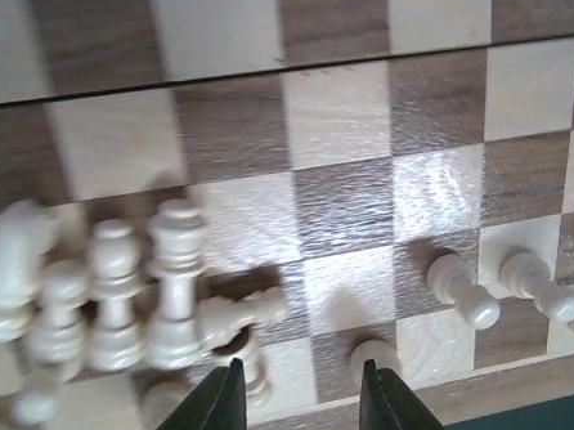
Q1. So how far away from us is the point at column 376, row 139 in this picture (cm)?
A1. about 15.0 centimeters

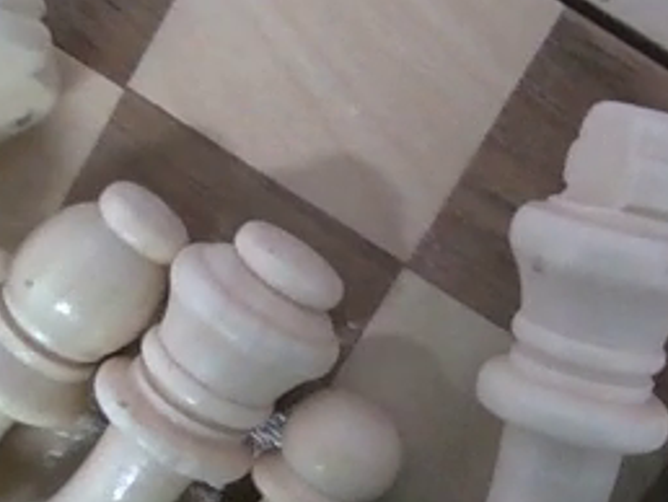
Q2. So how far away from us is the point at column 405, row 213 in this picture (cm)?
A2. about 9.3 centimeters

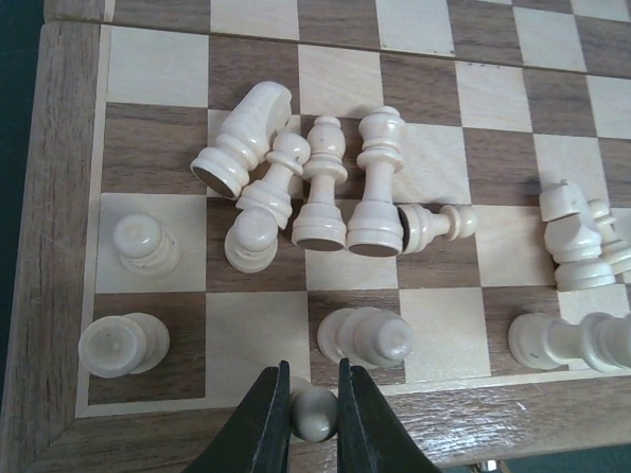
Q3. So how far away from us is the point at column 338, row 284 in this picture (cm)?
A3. about 13.2 centimeters

